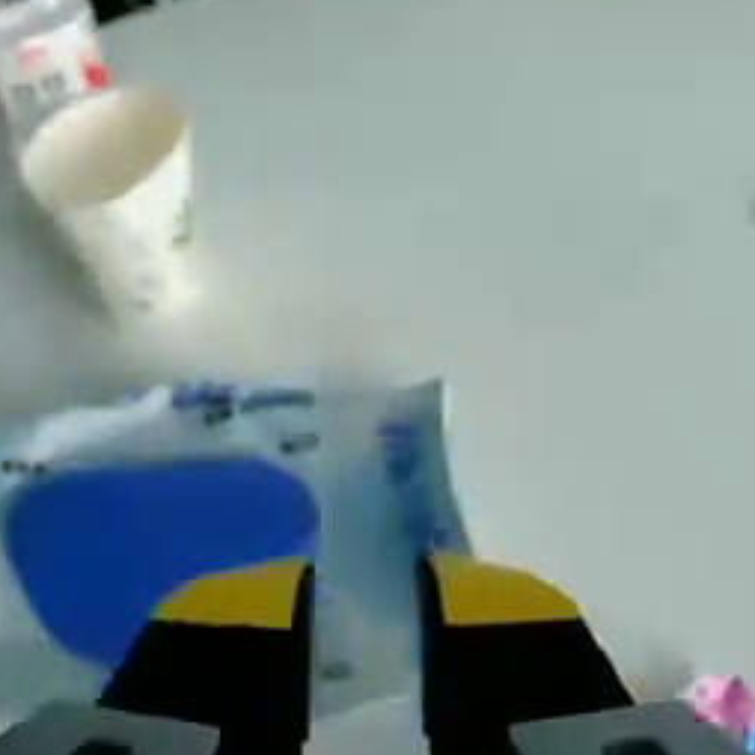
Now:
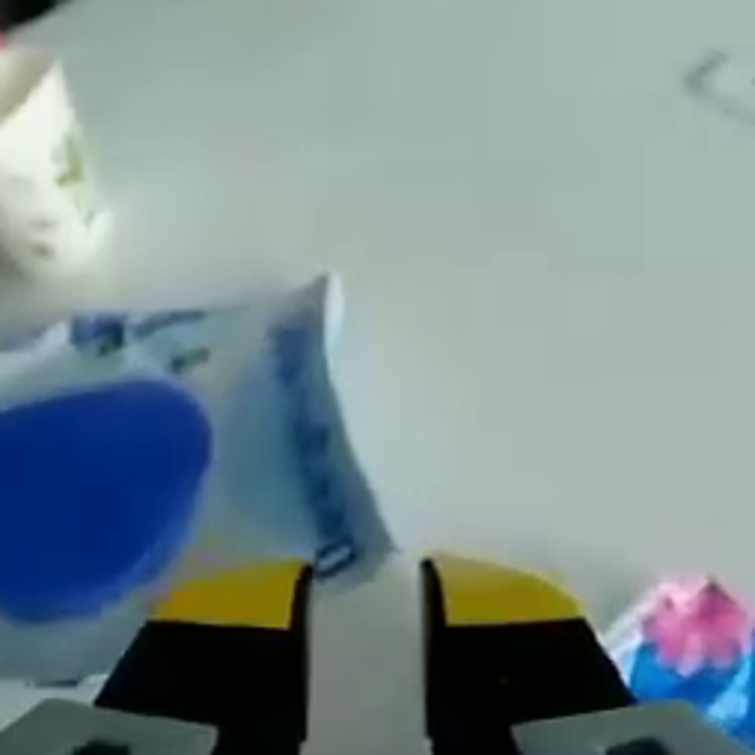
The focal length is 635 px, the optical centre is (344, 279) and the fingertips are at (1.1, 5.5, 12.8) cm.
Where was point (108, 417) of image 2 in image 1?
[210, 488]
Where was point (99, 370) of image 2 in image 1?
[203, 439]
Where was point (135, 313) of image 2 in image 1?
[240, 386]
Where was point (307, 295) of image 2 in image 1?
[421, 396]
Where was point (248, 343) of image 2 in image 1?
[358, 434]
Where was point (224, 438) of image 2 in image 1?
[331, 526]
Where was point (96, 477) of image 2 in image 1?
[204, 550]
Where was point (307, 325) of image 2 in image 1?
[422, 426]
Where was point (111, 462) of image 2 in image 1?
[211, 534]
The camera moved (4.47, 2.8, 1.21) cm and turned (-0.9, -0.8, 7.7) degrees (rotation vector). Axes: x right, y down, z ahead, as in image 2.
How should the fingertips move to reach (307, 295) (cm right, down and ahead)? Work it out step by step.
Match in image 1: (421, 396)
Lens distortion: small
Without the rotation = (421, 396) rotated by (0.9, 0.8, -7.7) degrees = (444, 374)
Disparity in x = 444 − 307 = 137 px
Pixels from centre = 444 − 344 = 100 px
Depth = (focal length × move right − pixels from centre × move ahead) ÷ disparity = (635 × 4.47 − 100 × 1.21) ÷ 137 = (2838.45 − 121) ÷ 137 = 2717.45 ÷ 137 = 19.8 cm
Right of the camera = (x − centre x) × depth ÷ focal length = (307 − 344) × 19.8 ÷ 635 = -1.2 cm
Down from the camera = (y − centre y) × depth ÷ focal length = (295 − 279) × 19.8 ÷ 635 = 0.5 cm
From the fingertips = (right, down, depth) − fingertips = (-1.2, 0.5, 19.8) − (1.1, 5.5, 12.8) = (-2.3, -5.0, 7.0) cm
Is that point where the fingertips would close? no
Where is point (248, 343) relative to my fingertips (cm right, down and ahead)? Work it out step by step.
Match in image 1: (358, 434)
Lens distortion: small
Without the rotation = (358, 434) rotated by (0.9, 0.8, -7.7) degrees = (387, 420)
Disparity in x = 387 − 248 = 139 px
Pixels from centre = 387 − 344 = 43 px
Depth = (focal length × move right − pixels from centre × move ahead) ÷ disparity = (635 × 4.47 − 43 × 1.21) ÷ 139 = (2838.45 − 52.03) ÷ 139 = 2786.42 ÷ 139 = 20.0 cm
Right of the camera = (x − centre x) × depth ÷ focal length = (248 − 344) × 20.0 ÷ 635 = -3.0 cm
Down from the camera = (y − centre y) × depth ÷ focal length = (343 − 279) × 20.0 ÷ 635 = 2.0 cm
From the fingertips = (right, down, depth) − fingertips = (-3.0, 2.0, 20.0) − (1.1, 5.5, 12.8) = (-4.1, -3.5, 7.2) cm
Is that point where the fingertips would close? no
